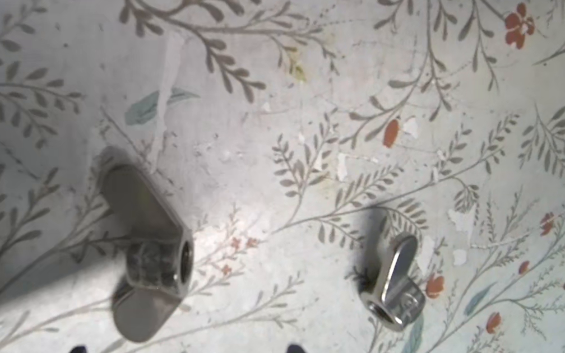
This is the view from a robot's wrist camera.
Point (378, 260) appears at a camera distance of 18 centimetres.
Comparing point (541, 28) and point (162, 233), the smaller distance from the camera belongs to point (162, 233).
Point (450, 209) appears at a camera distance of 20 centimetres.
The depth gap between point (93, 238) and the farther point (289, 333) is 5 centimetres.
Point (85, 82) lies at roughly 10 centimetres from the camera.
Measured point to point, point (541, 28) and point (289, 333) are 17 centimetres apart.
